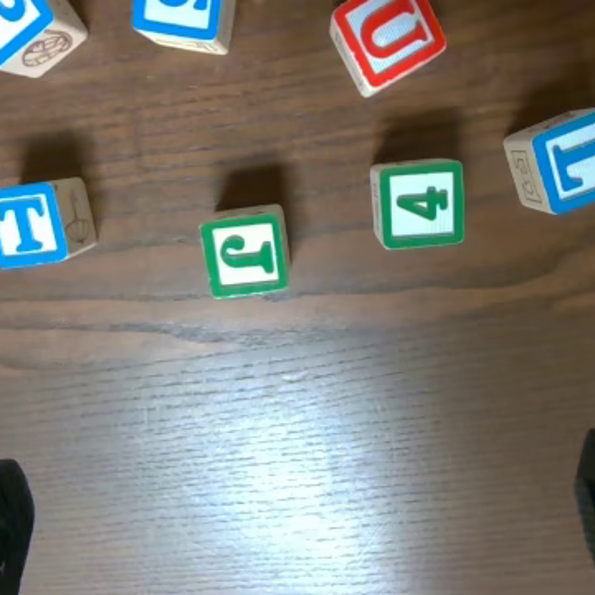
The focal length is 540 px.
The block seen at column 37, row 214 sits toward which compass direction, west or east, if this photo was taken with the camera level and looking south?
east

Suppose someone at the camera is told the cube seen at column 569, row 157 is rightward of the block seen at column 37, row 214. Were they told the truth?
yes

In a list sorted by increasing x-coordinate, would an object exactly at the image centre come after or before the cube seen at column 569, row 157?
before

